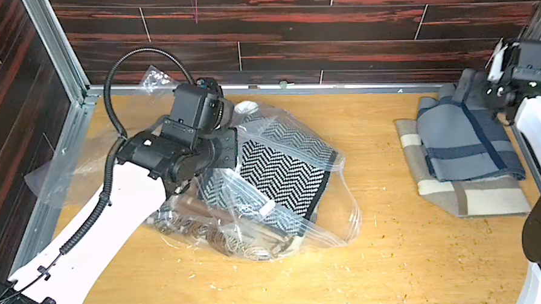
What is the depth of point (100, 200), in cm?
49.4
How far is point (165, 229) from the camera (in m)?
0.917
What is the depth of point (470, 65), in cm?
120.1
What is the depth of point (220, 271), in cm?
90.8
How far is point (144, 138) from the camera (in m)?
0.564
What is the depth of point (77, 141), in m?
1.158
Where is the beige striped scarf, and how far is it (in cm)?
(498, 195), 96.6 cm
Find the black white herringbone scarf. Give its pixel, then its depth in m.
(281, 175), 0.897 m
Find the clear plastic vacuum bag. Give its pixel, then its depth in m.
(287, 192), 0.880 m
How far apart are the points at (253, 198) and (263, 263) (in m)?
0.192
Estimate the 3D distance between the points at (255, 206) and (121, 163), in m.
0.317
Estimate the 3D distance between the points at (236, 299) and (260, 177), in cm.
24.5
